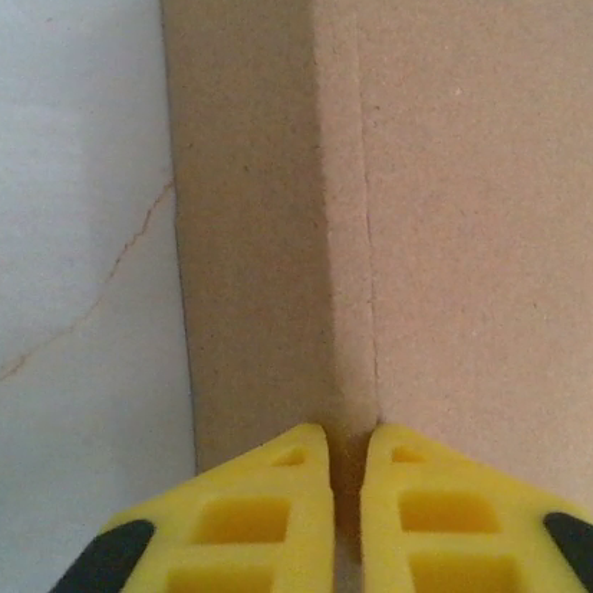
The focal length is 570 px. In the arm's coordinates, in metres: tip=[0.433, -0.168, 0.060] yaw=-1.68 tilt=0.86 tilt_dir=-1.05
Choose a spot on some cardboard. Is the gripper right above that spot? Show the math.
Cardboard: pixel (475, 191)
Going straight down, the gripper lands at: (347, 457)
Offset right in the picture ≈ 0.033 m
Offset up in the picture ≈ 0.046 m
Picture right, in the arm's axes = (cos(yaw), sin(yaw)) = (cos(-1.68), sin(-1.68)) = (-0.109, -0.994)
Picture up, in the arm's axes = (-sin(yaw), cos(yaw)) = (0.994, -0.109)
Move = offset right × picture right + offset up × picture up = 0.033 × (-0.109, -0.994) + 0.046 × (0.994, -0.109) = (0.042, -0.038) m
Target = tip + move = (0.433, -0.168) + (0.042, -0.038) = (0.475, -0.206) m
Distance to move = √(0.042² + (-0.038)²) = 0.057 m
Lined up (within 0.02 m)? 0.057 ≥ 0.02, so no
